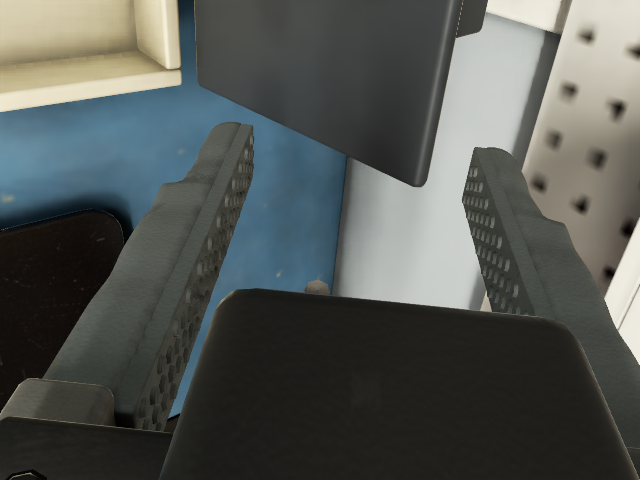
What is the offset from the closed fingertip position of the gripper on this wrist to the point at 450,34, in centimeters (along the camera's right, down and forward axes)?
(2.8, -4.0, 1.2)

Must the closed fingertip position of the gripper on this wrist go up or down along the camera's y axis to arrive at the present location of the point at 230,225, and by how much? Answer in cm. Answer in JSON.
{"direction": "down", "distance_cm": 1.8}

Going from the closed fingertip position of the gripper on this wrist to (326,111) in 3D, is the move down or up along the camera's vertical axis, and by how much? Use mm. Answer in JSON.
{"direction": "up", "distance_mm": 27}

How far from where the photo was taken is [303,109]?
231 mm

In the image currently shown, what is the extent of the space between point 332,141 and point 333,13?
4.6 centimetres

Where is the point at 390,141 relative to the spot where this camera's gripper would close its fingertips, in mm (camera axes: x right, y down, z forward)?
(13, -13, 40)

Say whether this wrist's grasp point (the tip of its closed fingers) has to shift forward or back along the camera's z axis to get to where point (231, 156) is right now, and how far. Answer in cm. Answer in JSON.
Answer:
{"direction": "back", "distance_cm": 2.2}

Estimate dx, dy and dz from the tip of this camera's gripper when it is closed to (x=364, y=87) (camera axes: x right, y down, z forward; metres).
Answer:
(0.004, -0.031, 0.039)

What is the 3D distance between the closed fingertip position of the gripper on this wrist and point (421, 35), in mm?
49

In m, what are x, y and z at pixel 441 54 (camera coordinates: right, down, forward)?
(0.037, -0.057, 0.182)

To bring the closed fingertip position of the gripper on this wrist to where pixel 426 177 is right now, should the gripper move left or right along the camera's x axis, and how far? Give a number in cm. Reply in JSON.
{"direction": "right", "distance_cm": 2.6}

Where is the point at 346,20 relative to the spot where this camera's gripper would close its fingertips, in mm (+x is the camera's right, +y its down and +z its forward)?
(-2, -53, 34)

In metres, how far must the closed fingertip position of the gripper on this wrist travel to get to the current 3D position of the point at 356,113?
0.052

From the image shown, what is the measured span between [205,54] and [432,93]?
0.118 meters

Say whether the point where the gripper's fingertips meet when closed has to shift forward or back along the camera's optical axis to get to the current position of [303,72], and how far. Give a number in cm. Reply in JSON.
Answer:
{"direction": "forward", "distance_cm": 5.7}

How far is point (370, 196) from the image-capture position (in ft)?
1.537

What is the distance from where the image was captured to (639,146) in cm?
26.4

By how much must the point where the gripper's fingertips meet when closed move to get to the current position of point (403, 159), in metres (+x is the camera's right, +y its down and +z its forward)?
(0.018, -0.006, 0.039)

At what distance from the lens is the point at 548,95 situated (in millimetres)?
293

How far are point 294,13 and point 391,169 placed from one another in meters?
0.067
